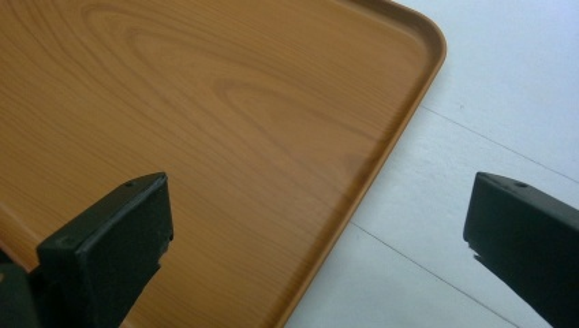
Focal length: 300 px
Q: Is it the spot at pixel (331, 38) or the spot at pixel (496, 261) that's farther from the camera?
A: It's the spot at pixel (331, 38).
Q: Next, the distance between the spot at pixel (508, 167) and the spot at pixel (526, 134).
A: roughly 2.9 centimeters
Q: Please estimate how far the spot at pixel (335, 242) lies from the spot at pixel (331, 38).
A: It's about 14.7 centimeters.
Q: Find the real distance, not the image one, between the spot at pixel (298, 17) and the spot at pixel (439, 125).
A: roughly 13.0 centimeters
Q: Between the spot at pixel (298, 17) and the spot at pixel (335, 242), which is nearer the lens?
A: Looks like the spot at pixel (335, 242).
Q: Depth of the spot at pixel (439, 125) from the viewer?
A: Approximately 19.2 centimeters.
